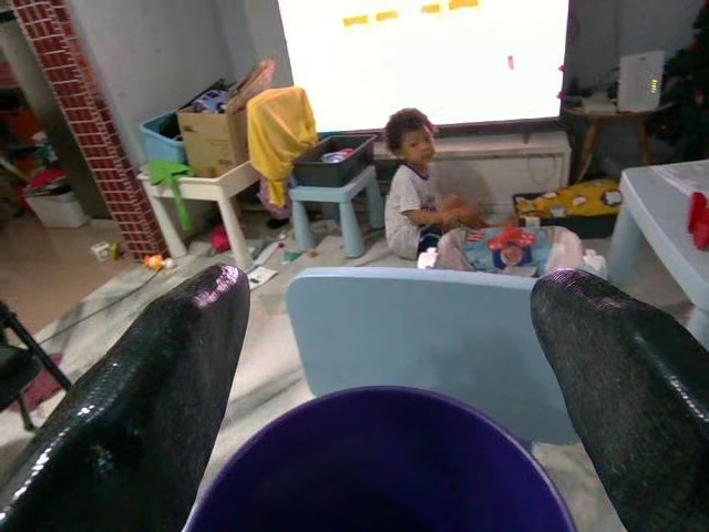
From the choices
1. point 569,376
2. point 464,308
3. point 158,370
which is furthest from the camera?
point 464,308

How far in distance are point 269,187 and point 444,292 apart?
1.34 meters

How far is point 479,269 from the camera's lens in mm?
1298

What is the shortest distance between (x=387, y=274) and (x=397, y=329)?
65 mm

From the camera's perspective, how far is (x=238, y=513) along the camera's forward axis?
36.2 centimetres

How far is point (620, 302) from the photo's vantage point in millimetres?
75

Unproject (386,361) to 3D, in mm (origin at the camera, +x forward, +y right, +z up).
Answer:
(525, 37, -119)

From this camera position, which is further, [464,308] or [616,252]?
[616,252]

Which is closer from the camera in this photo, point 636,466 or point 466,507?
point 636,466

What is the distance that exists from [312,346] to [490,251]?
0.89 m

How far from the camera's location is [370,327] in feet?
1.69

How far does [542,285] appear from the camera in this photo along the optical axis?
101 millimetres

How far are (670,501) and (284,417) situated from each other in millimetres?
358

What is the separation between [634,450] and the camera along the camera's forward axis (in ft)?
0.22

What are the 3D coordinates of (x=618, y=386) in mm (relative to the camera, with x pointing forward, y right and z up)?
(70, 41, -20)

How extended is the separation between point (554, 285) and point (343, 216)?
159.4 centimetres

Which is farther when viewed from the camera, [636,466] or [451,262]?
[451,262]

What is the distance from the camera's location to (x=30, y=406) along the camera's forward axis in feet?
4.26

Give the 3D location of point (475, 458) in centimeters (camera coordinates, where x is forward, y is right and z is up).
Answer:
(37.7, 10.2, -16.7)

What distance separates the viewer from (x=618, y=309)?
0.07 metres

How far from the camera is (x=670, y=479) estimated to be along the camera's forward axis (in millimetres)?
62

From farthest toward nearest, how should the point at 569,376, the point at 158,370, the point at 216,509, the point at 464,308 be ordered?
1. the point at 464,308
2. the point at 216,509
3. the point at 569,376
4. the point at 158,370

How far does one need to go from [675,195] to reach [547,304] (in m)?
1.01
